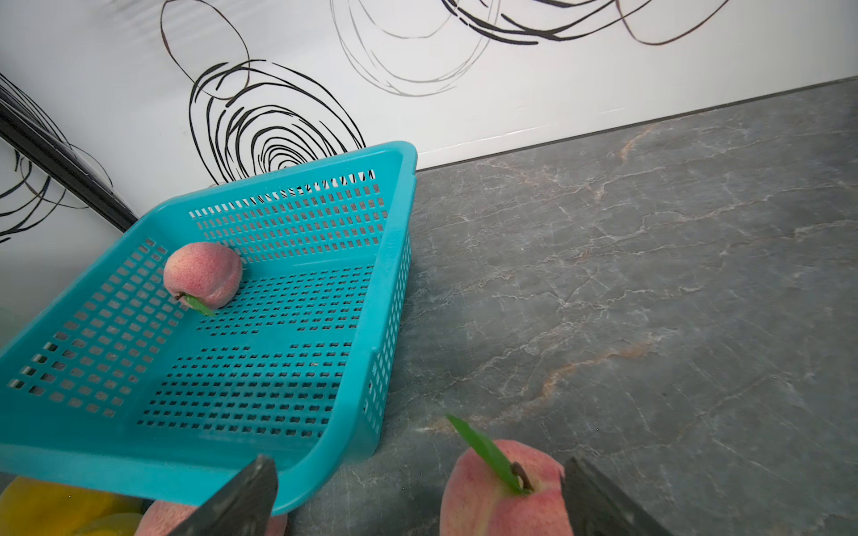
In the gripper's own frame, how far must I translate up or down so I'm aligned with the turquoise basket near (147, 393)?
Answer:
down by 16.6 centimeters
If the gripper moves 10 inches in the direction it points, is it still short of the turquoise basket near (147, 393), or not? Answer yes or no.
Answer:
no
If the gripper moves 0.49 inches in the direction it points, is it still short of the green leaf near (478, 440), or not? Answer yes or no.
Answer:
yes
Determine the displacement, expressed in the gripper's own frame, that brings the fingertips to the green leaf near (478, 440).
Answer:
right by 2.5 centimeters, down by 3.4 centimeters, forward by 2.4 centimeters
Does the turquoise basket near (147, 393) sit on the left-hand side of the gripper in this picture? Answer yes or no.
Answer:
yes
